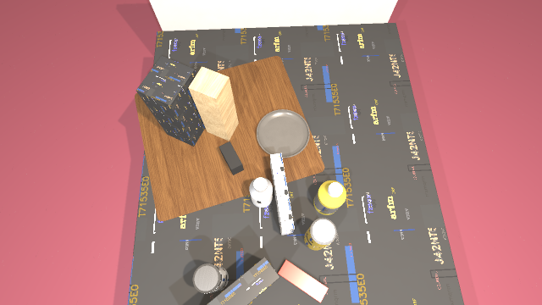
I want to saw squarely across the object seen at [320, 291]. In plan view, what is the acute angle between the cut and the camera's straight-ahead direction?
33 deg
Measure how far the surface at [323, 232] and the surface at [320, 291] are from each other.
16 cm
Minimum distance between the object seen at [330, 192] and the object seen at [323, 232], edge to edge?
4 cm
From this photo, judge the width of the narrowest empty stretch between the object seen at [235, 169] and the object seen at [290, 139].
7 cm
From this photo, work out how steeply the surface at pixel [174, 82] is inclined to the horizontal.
0 deg
